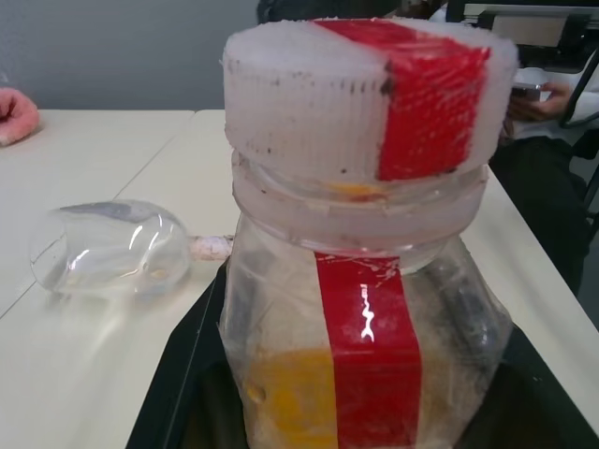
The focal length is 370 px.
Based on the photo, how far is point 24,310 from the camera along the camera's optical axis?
0.866 ft

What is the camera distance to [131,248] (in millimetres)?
260

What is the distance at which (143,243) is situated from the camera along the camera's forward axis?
262 millimetres

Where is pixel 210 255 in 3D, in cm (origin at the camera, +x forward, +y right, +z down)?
(26.4, -6.3, 2.0)

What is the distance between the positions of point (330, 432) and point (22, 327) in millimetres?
275

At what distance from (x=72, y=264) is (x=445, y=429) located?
0.267m

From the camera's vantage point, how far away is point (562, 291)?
26.7cm

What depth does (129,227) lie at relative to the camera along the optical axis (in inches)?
10.36

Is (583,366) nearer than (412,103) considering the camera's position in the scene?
No

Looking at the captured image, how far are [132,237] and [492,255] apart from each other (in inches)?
10.93

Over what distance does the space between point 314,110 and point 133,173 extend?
432 millimetres

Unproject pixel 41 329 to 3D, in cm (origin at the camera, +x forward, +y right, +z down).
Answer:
(24.9, -17.4, 6.9)

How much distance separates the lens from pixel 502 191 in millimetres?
395

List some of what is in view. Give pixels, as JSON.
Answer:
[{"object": "wine glass", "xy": [110, 247]}]

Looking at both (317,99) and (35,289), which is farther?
(35,289)

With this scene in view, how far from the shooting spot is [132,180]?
42.9 cm

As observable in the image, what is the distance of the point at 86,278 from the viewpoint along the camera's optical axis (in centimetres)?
25.8

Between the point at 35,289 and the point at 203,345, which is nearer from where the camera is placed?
the point at 203,345
